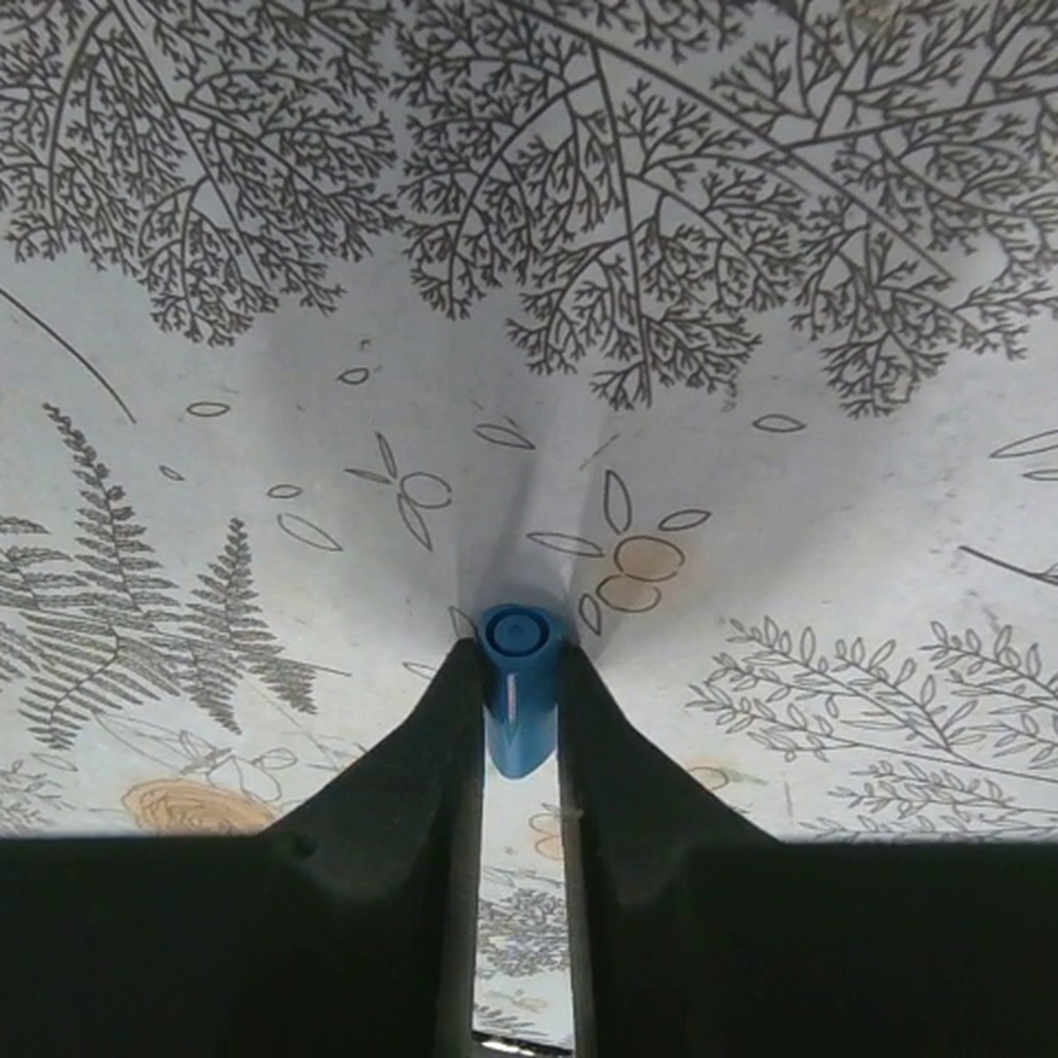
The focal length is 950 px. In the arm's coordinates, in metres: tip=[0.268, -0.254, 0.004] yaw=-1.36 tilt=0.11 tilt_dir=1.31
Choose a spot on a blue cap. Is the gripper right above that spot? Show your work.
Blue cap: pixel (516, 640)
Where the gripper would land: (527, 654)
Gap right in the image ≈ -0.001 m
Gap up in the image ≈ 0.005 m
Image right, in the arm's axes = (cos(yaw), sin(yaw)) = (cos(-1.36), sin(-1.36)) = (0.209, -0.978)
Image up, in the arm's axes = (-sin(yaw), cos(yaw)) = (0.978, 0.209)
Move = gap right × image right + gap up × image up = -0.001 × (0.209, -0.978) + 0.005 × (0.978, 0.209) = (0.005, 0.002) m
Target = tip + move = (0.268, -0.254) + (0.005, 0.002) = (0.273, -0.252) m
Distance to move = √(0.005² + 0.002²) = 0.005 m
Lined up (within 0.02 m)? 0.005 < 0.02, so yes
